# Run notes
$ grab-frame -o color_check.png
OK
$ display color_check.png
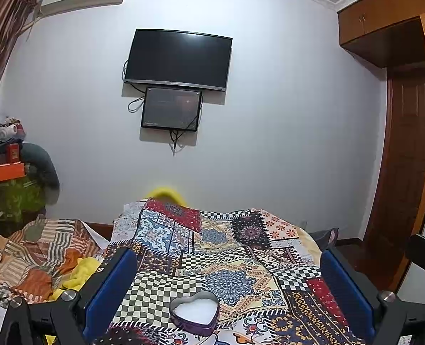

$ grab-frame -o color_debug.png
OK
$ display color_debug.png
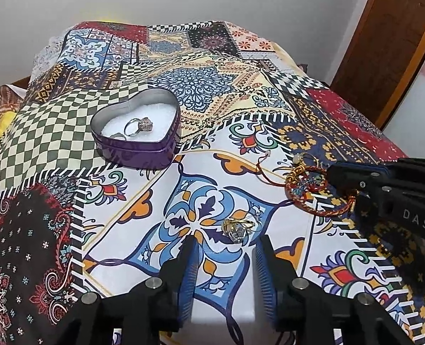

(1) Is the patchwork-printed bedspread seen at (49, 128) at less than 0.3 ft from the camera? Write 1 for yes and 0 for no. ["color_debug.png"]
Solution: 0
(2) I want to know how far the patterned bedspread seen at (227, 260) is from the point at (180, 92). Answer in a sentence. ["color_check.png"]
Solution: The direct distance between the patterned bedspread seen at (227, 260) and the point at (180, 92) works out to 4.0 ft.
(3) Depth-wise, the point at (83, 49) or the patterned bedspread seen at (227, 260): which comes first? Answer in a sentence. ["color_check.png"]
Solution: Comparing the point at (83, 49) and the patterned bedspread seen at (227, 260), the smaller distance from the camera belongs to the patterned bedspread seen at (227, 260).
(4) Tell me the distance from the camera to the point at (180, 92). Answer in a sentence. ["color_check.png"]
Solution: The camera is separated from the point at (180, 92) by 4.8 ft.
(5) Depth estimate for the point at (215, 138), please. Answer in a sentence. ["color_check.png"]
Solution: The picture puts the point at (215, 138) at a depth of 5.3 ft.
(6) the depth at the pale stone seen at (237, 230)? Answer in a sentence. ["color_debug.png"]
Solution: The pale stone seen at (237, 230) is at a depth of 0.5 ft.
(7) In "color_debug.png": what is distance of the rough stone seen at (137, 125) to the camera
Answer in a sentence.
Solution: The camera sees the rough stone seen at (137, 125) at a depth of 0.7 ft.
